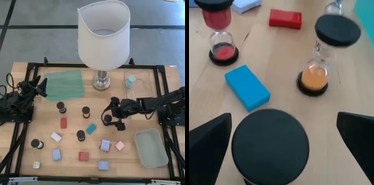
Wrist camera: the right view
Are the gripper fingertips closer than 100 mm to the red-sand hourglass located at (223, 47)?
No.
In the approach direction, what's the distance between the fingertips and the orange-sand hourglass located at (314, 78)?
12.4 cm.
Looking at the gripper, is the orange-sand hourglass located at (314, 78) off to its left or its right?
Right.
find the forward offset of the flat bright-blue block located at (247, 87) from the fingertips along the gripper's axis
11.2 cm.
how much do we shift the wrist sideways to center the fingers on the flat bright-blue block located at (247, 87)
4.2 cm left.
